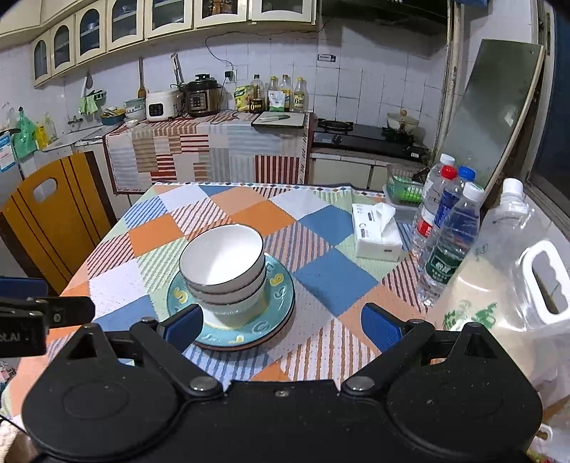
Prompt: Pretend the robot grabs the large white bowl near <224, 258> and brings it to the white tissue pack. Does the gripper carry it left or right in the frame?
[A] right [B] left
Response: A

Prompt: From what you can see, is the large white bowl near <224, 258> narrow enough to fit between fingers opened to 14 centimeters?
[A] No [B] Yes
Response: B

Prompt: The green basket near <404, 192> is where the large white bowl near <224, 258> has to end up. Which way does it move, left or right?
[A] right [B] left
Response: A

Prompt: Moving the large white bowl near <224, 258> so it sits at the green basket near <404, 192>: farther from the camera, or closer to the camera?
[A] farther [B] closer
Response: A

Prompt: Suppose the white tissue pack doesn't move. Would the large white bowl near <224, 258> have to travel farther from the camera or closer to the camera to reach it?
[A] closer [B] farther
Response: B

